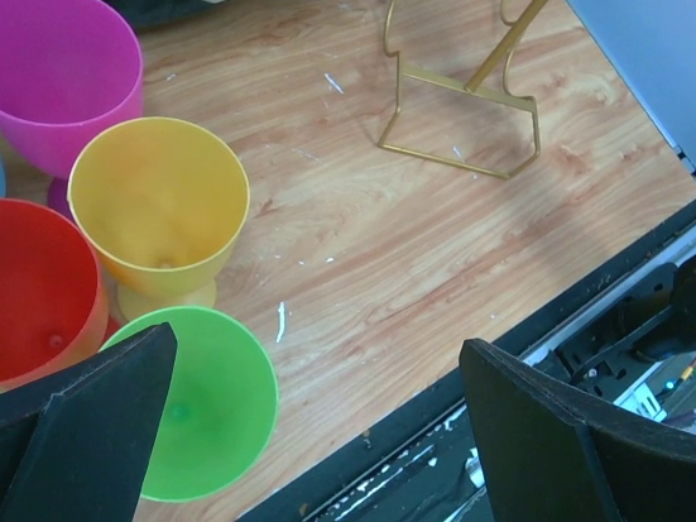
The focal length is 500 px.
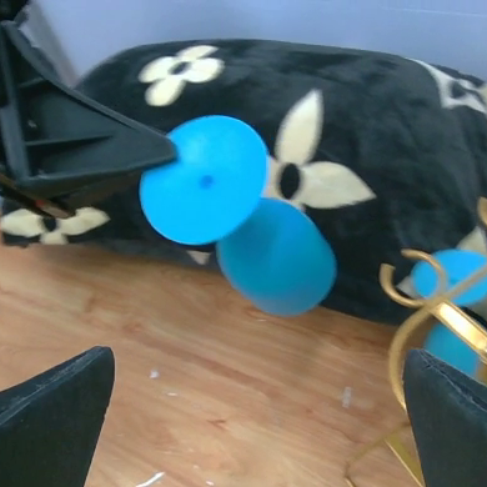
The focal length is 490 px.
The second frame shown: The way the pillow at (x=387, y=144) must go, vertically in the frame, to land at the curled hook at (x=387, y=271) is down.
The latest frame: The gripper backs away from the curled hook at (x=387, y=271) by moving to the left.
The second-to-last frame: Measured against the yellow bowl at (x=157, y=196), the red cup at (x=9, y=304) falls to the left in the image.
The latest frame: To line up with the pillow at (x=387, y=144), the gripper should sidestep right.
